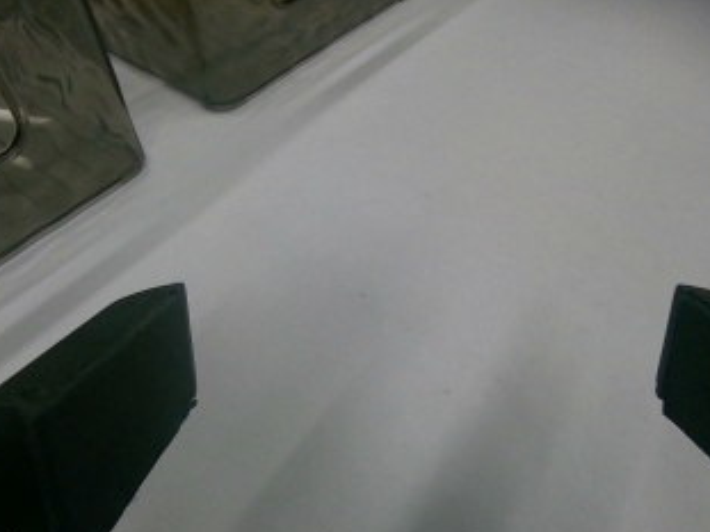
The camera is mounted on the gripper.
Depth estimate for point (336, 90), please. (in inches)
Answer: 8.8 in.
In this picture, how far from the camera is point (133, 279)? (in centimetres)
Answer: 16.1 cm.
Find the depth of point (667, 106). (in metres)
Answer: 0.230 m.
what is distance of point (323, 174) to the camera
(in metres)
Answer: 0.192 m.
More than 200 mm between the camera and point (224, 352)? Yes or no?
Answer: No.
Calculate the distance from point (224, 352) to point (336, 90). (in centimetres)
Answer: 13.3 cm.
